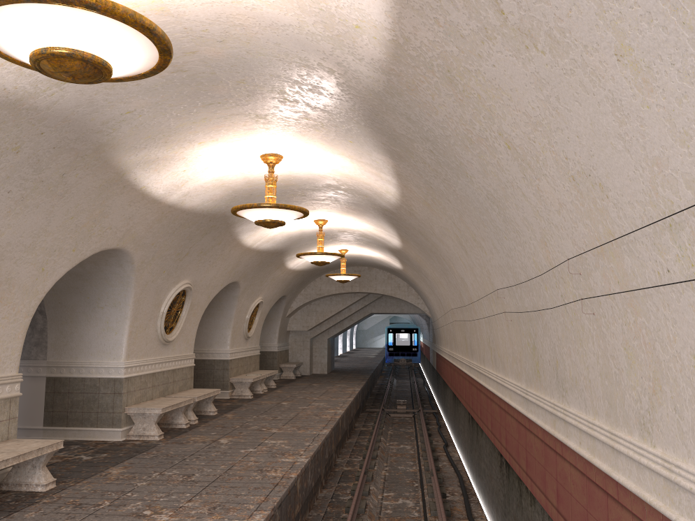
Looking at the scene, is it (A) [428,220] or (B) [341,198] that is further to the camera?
(B) [341,198]

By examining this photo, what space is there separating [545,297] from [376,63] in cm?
206

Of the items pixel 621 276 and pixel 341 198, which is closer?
pixel 621 276

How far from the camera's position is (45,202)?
6.51 meters

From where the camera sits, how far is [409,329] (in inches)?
1503

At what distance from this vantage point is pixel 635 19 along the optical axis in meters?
1.88

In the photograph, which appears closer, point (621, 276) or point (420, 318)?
point (621, 276)

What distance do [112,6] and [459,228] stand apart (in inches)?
180

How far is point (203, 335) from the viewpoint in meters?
15.9

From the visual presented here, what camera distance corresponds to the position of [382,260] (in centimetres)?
1861

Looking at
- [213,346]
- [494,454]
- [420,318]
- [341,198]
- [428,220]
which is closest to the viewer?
[428,220]

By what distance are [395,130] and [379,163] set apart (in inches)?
62.4

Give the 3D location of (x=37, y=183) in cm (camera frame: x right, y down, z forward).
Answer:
(-308, -77, 617)

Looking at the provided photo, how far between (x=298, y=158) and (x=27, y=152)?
3.40 meters

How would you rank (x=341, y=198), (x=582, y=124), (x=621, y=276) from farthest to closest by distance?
(x=341, y=198), (x=621, y=276), (x=582, y=124)

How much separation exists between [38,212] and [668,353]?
20.1 feet

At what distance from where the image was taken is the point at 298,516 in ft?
28.0

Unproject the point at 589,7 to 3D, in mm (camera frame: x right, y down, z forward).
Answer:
(802, -842, 2055)

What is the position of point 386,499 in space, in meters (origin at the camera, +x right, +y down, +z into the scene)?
(0.67, 4.11, 10.65)

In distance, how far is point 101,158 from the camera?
21.6 ft

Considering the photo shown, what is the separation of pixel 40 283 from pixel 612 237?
6.51 m

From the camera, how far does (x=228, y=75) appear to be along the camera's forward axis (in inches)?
218

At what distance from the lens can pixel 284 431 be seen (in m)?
10.7
